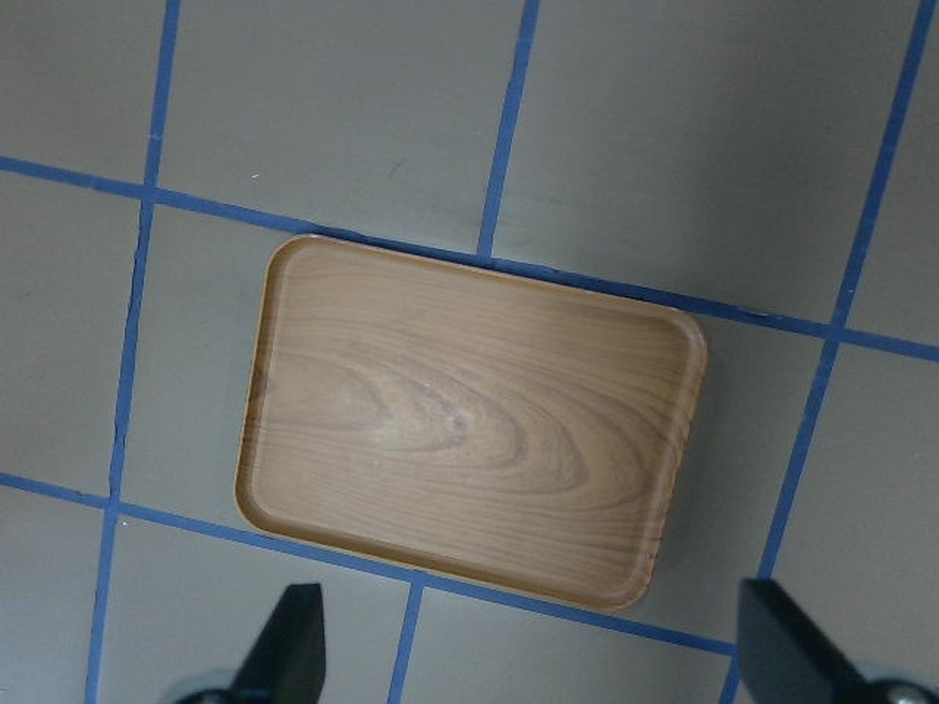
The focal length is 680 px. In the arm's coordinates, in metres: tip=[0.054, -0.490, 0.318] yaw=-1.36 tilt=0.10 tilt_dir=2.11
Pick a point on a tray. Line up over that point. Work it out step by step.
Tray: pixel (471, 424)
Where the gripper would land: (534, 374)
Gap right in the image ~ -0.044 m
Gap up in the image ~ -0.037 m
Image right, in the arm's axes = (cos(yaw), sin(yaw)) = (cos(-1.36), sin(-1.36)) = (0.209, -0.978)
Image up, in the arm's axes = (-sin(yaw), cos(yaw)) = (0.978, 0.209)
Move = gap right * image right + gap up * image up = -0.044 * (0.209, -0.978) + (-0.037) * (0.978, 0.209) = (-0.045, 0.035) m
Goal = tip + move = (0.054, -0.490) + (-0.045, 0.035) = (0.009, -0.455) m
Length of the move = sqrt((-0.045)**2 + 0.035**2) = 0.057 m
Lined up before moving (within 0.02 m)? 0.057 >= 0.02, so no
